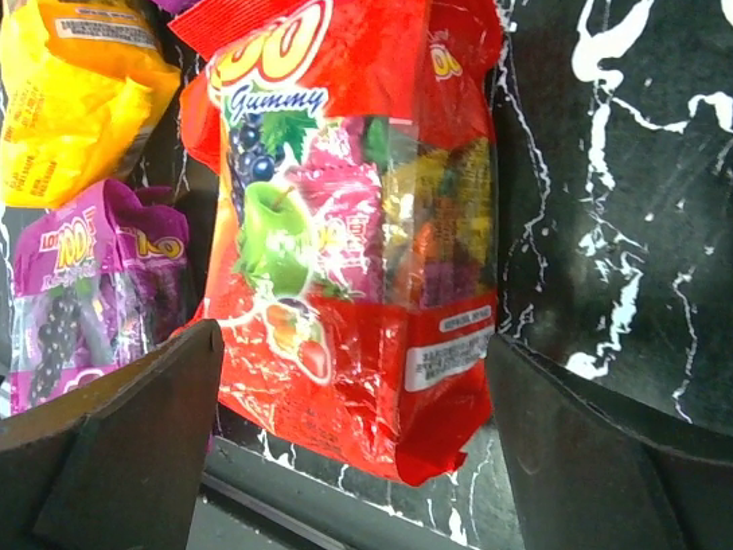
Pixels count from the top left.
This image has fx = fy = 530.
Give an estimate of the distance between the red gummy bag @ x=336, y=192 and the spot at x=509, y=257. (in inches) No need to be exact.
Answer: 3 inches
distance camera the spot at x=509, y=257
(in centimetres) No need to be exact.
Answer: 19 centimetres
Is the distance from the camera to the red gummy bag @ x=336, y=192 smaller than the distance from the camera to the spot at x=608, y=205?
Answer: yes
